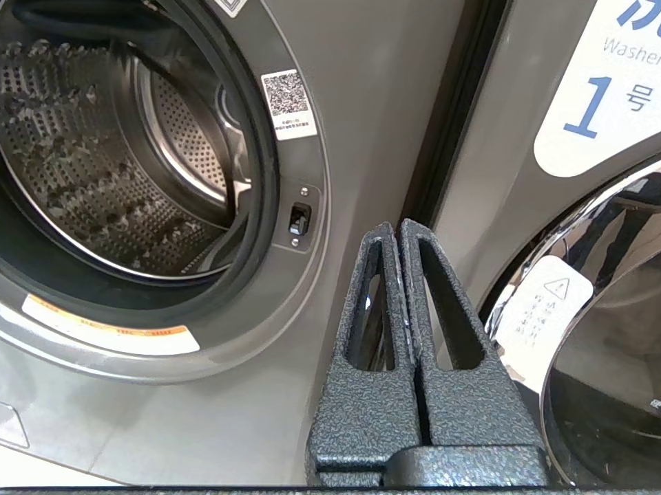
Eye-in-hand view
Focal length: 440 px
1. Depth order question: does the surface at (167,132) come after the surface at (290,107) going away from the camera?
Yes
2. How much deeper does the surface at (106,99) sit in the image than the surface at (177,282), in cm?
28.4 cm
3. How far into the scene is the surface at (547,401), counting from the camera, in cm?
43.9 cm
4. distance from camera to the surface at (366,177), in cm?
40.5 cm
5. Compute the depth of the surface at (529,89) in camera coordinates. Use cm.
31.7 cm
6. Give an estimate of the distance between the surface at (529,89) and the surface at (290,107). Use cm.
21.8 cm
